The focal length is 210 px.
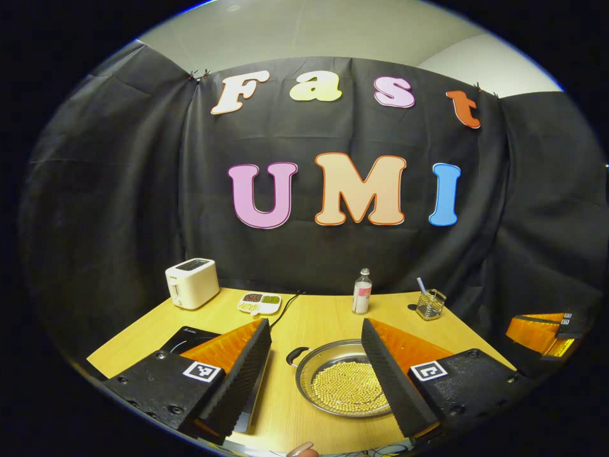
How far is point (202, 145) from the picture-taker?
79.9cm

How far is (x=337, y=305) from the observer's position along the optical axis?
692 millimetres

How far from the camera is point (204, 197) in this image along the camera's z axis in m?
0.83

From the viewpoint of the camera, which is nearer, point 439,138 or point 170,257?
point 439,138

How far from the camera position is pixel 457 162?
630mm

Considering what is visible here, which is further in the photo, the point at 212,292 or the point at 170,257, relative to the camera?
the point at 170,257

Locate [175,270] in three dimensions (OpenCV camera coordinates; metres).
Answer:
(-0.459, 0.164, 0.600)

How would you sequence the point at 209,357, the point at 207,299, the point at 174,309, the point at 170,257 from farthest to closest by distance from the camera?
the point at 170,257 > the point at 207,299 > the point at 174,309 > the point at 209,357

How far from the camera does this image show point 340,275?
31.22 inches

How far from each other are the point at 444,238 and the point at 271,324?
0.77 m

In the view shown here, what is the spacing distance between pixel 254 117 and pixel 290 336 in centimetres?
95.3

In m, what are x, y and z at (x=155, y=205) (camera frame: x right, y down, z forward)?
(-0.676, -0.123, 0.735)

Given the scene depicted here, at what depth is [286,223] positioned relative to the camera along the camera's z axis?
2.614 feet

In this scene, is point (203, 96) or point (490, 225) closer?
point (490, 225)

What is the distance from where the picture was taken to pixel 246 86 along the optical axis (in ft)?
2.40

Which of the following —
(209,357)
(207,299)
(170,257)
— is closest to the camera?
(209,357)

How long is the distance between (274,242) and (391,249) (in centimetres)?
46.9

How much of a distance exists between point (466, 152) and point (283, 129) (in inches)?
31.57

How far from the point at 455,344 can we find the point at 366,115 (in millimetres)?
964

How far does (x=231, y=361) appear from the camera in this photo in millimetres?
84

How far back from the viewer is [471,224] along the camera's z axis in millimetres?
644

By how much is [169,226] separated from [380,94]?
1.17 metres

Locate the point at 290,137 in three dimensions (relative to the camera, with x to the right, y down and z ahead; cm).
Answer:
(-5.9, -41.1, 73.5)
